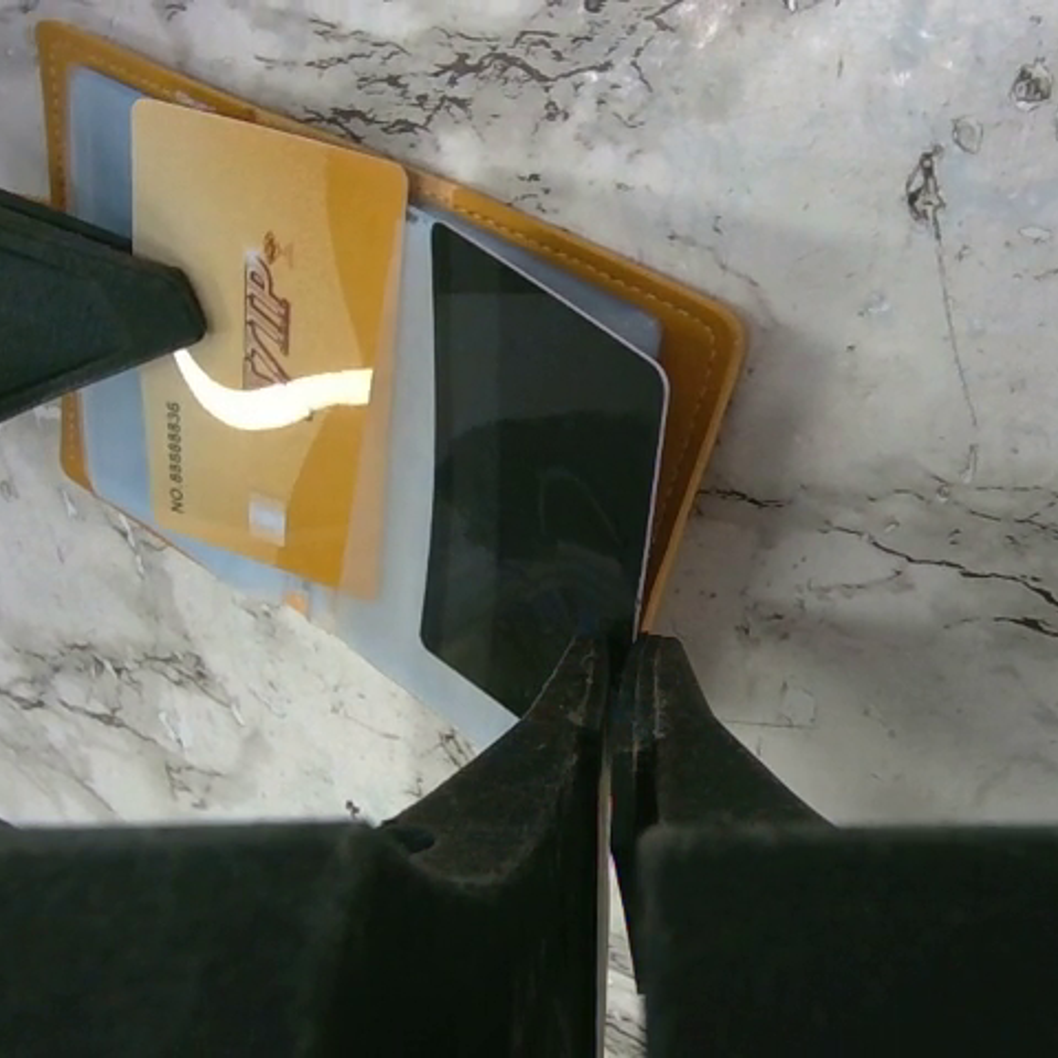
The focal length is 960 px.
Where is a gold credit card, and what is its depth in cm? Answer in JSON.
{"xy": [265, 208], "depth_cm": 16.7}
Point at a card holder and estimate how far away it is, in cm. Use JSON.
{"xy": [702, 329], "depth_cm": 14.6}
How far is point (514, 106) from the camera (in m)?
0.150
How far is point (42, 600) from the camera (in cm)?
28.0
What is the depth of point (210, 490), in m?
0.194
